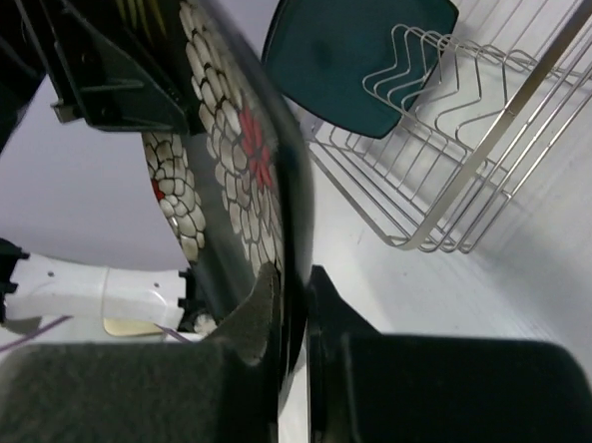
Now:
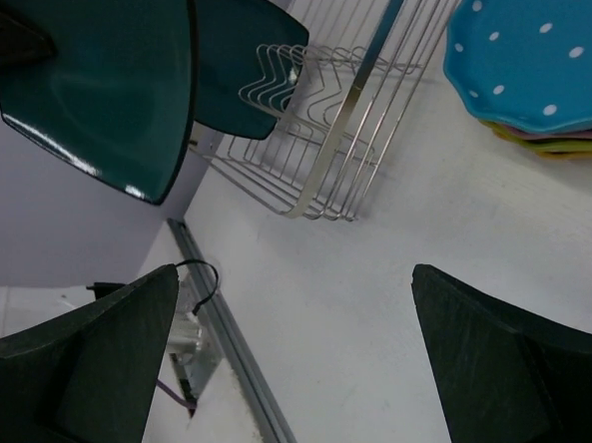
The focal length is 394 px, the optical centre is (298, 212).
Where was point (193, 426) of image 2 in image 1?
hidden
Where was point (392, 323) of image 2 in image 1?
hidden
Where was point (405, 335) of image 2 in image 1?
hidden
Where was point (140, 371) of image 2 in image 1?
on the gripper
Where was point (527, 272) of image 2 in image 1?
out of view
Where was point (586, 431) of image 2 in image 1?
on the gripper
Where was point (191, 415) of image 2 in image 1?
hidden
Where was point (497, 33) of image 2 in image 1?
out of view
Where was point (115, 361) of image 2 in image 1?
on the gripper
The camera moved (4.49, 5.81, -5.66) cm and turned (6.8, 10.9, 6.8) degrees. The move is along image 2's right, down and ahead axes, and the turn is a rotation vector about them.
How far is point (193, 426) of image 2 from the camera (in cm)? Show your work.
Match in image 1: hidden, so can't triangulate
Depth by eye ≈ 55.7 cm
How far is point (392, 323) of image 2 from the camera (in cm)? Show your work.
Match in image 1: hidden, so can't triangulate
Depth by eye ≈ 36.7 cm
